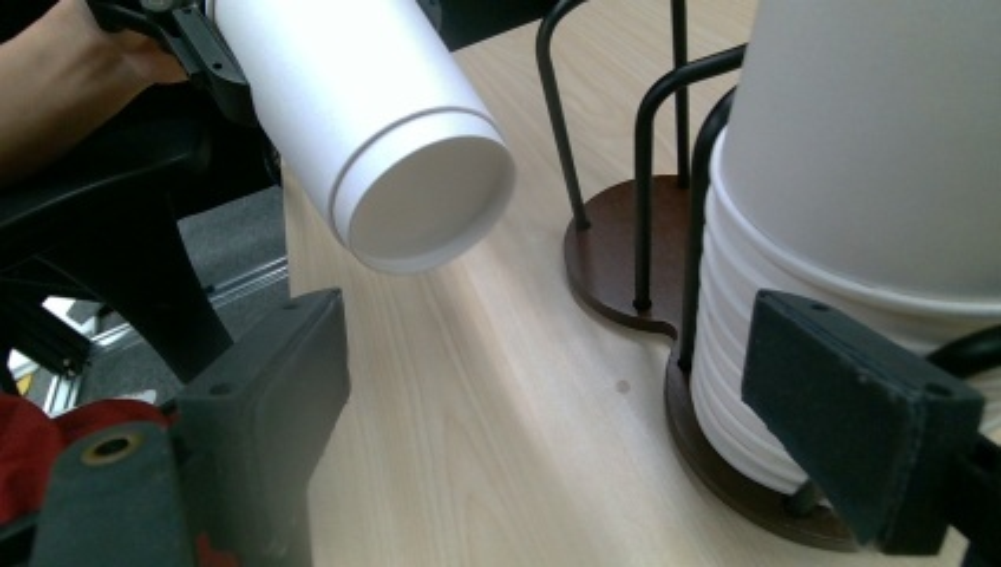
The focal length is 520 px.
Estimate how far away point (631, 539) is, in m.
0.19
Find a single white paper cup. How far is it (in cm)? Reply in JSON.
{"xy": [376, 131], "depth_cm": 14.3}
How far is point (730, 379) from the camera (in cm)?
15.8
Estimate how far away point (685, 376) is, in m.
0.22
